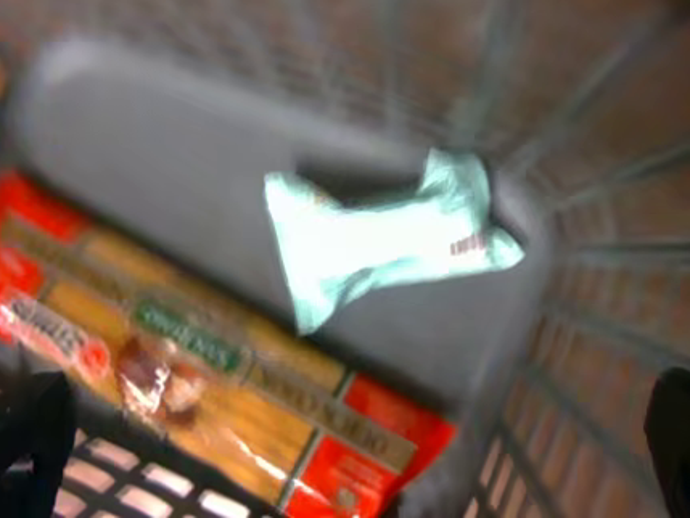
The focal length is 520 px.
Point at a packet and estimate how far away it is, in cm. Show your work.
Position in the image: (319, 439)
Edges: (153, 429), (228, 299)
Size in the image = sqrt((228 - 153)**2 + (429 - 299)**2) = 150 px
Actual size ~ 8.3 cm
Depth = focal length * actual size / size in the image = 520 * 8.3 / 150 = 28.8 cm
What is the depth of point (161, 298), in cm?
31.2
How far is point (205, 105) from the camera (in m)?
0.336
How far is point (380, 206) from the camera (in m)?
0.298
